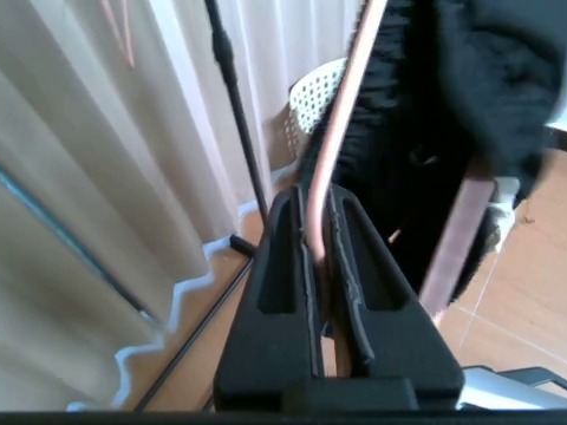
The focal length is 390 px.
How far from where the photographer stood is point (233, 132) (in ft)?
3.774

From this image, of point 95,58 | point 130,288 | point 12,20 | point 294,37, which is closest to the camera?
point 12,20

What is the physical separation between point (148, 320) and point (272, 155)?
0.697 m

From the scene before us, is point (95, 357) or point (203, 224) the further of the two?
point (203, 224)

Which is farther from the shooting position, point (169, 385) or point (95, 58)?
point (169, 385)

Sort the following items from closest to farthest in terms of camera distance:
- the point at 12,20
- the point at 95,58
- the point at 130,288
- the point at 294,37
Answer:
the point at 12,20
the point at 95,58
the point at 130,288
the point at 294,37

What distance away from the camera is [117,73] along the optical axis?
789 mm

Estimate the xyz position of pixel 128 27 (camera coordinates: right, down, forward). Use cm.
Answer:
(-29.3, -34.9, 72.5)

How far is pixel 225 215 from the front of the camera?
4.149 ft

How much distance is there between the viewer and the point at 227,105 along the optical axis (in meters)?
1.066

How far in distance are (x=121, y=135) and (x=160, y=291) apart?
0.527 m

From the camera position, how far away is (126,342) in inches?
45.12

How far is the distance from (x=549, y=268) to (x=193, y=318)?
112.5 cm

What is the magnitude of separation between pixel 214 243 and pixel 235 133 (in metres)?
0.418

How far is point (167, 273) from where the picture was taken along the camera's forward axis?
1213 millimetres

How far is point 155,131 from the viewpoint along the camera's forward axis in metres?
0.929

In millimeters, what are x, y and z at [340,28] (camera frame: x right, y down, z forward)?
(210, -676, 1412)

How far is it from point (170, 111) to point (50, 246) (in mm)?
387

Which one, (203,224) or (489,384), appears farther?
(203,224)

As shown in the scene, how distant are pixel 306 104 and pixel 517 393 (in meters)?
1.084

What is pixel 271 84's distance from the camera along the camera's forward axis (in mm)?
1194

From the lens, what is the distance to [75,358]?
0.978 m

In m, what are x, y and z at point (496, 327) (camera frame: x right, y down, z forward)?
(0.609, 0.329, 1.090)
